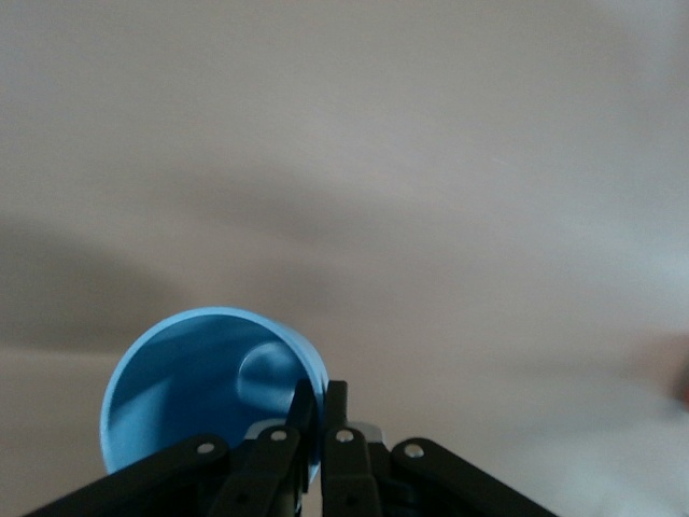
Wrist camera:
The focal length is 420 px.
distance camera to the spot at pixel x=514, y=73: 15 inches.
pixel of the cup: x=194, y=377
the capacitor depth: Not found.
